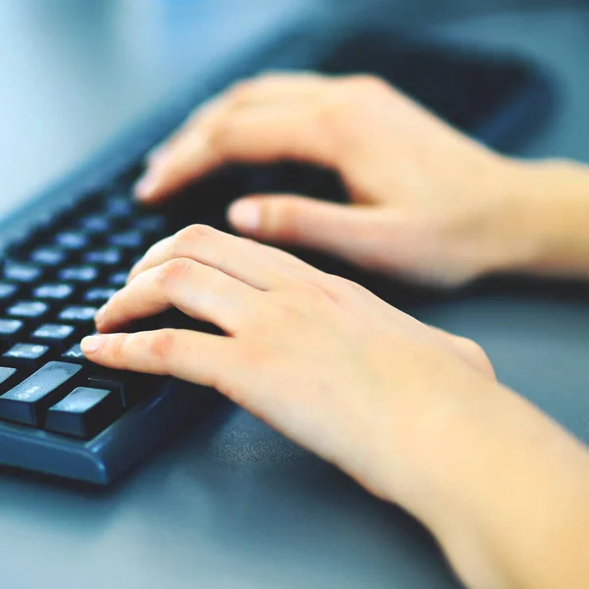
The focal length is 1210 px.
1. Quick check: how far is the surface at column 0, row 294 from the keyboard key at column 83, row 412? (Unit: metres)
0.075 m
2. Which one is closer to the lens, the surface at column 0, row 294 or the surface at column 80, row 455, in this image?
the surface at column 80, row 455
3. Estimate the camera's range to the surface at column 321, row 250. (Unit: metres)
0.452 m
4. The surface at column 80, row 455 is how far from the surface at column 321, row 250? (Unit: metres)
0.140 m
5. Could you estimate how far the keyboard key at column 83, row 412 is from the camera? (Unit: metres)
0.352 m
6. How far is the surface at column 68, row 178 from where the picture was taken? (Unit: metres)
0.497 m
